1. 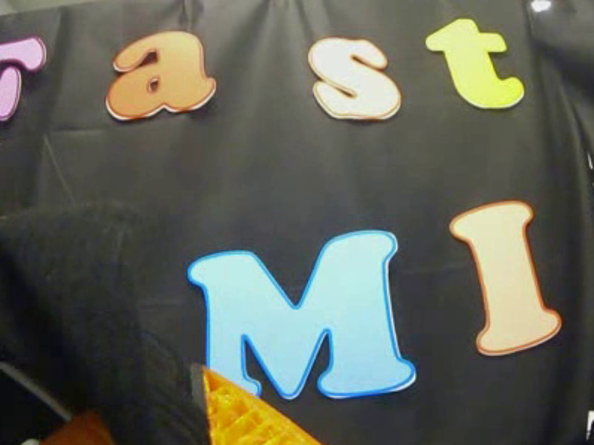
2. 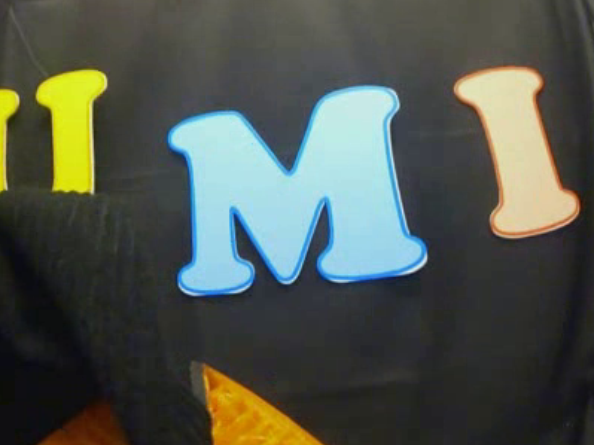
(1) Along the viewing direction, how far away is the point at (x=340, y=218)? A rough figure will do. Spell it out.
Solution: twenty-six inches
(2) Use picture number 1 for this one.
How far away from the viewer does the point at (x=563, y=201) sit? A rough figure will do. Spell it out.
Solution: thirty-two inches
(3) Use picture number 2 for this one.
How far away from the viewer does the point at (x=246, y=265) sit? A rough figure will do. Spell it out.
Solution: twenty-six inches
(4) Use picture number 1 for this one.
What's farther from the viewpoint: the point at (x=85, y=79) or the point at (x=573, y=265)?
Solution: the point at (x=85, y=79)
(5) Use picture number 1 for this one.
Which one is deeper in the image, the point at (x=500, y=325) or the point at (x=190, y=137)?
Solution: the point at (x=190, y=137)
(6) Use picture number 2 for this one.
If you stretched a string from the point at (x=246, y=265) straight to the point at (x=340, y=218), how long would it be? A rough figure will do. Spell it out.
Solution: six inches
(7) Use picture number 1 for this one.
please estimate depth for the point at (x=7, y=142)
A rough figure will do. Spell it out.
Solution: thirty-two inches
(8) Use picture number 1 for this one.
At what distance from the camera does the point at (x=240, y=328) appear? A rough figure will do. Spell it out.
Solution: twenty-eight inches
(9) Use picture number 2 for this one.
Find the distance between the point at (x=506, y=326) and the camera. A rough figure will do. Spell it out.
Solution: twenty-five inches
